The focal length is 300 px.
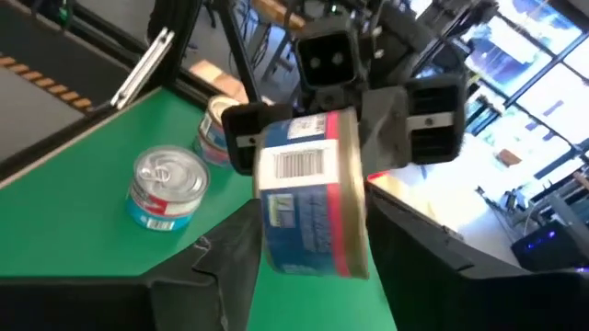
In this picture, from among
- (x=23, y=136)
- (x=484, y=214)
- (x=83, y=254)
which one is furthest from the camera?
(x=484, y=214)

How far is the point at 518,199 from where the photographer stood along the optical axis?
360.5cm

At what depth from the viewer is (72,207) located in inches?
12.78

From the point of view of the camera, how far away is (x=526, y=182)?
147.30 inches

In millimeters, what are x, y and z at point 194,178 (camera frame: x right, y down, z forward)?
(-117, 18, 357)

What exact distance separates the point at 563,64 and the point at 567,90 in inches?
11.31

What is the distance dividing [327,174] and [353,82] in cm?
14.4

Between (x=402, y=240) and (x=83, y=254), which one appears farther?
(x=83, y=254)

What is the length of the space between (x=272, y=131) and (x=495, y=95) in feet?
14.298

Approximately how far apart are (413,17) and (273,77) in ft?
8.214

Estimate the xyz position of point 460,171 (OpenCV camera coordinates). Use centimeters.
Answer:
(210.9, 10.0, 374.7)

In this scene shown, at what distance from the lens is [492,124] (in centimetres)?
370.6

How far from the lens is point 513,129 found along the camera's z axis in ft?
11.899

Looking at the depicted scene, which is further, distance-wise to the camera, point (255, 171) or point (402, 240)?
point (255, 171)

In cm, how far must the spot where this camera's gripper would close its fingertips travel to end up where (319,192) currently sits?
1.0

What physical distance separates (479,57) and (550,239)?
2.112 metres

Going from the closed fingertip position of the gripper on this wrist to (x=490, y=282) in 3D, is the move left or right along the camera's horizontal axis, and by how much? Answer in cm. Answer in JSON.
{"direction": "right", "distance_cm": 2.5}

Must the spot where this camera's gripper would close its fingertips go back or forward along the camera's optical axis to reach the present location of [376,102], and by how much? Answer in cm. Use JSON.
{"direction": "forward", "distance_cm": 9.0}

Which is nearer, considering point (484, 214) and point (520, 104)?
point (484, 214)

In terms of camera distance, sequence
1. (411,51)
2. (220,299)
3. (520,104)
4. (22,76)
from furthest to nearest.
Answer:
(520,104)
(22,76)
(411,51)
(220,299)

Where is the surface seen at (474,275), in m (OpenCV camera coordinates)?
(0.035, 0.022, 0.058)

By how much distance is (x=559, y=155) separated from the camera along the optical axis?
3.503 m

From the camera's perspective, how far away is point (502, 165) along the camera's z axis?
3.823 metres

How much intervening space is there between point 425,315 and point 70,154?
16.81 inches

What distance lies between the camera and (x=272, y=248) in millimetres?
128

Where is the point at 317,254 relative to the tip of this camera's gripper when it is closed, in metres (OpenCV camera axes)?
(0.000, 0.019, 0.014)

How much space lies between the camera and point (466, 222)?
2841mm
